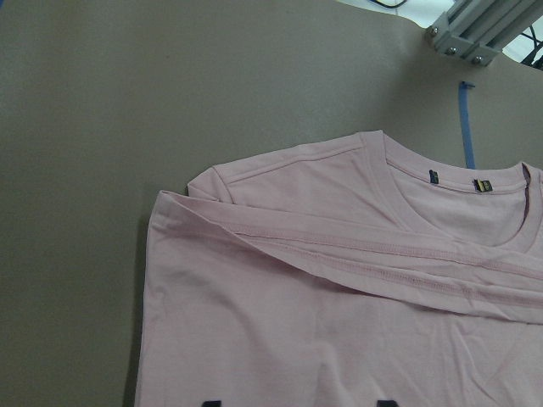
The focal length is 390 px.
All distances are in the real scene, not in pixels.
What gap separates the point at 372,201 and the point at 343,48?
0.149 m

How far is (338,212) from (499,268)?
0.149 meters

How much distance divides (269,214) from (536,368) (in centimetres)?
24.4

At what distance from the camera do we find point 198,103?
29.7 cm

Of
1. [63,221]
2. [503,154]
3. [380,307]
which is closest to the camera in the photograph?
[63,221]

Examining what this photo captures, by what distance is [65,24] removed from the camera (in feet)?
0.936

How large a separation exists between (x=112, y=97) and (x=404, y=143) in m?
0.238

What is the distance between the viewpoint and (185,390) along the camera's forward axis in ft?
0.751

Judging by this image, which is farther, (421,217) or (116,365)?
(421,217)

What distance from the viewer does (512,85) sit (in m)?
0.417

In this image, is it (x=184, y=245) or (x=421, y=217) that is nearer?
(x=184, y=245)

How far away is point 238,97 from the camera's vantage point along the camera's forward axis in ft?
1.014

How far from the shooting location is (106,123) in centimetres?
26.9

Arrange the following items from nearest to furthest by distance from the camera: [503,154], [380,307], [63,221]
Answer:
1. [63,221]
2. [380,307]
3. [503,154]

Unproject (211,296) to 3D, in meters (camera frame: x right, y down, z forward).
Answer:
(-0.038, 0.058, 0.251)

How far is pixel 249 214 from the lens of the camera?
27.7cm

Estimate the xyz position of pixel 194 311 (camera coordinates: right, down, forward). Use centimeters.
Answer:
(-4.8, 6.6, 24.5)

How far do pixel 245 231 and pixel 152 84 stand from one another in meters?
0.129

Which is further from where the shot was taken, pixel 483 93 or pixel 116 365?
pixel 483 93

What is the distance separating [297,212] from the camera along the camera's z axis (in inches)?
11.42

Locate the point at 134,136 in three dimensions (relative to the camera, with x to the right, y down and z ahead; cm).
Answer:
(-9.5, -4.8, 27.2)

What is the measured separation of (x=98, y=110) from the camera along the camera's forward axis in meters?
0.271

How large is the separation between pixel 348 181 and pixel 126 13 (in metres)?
0.216
